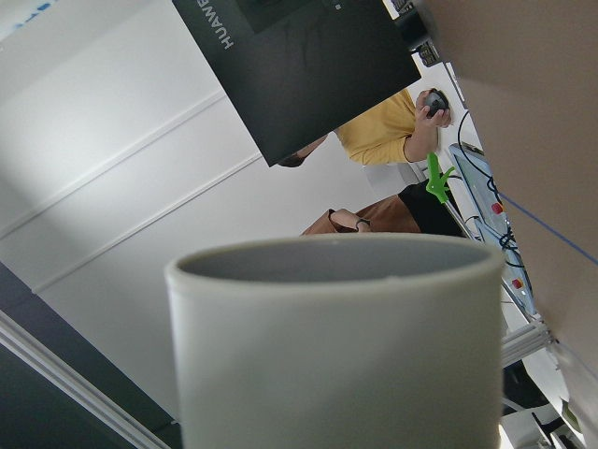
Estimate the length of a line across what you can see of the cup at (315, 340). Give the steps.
Real span ≈ 9.3 cm
Edge pixels: (174, 340), (500, 340)
Span in pixels = 500 - 174 = 326 px
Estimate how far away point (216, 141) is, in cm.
262.4
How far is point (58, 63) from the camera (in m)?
2.354
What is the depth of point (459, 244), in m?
0.190
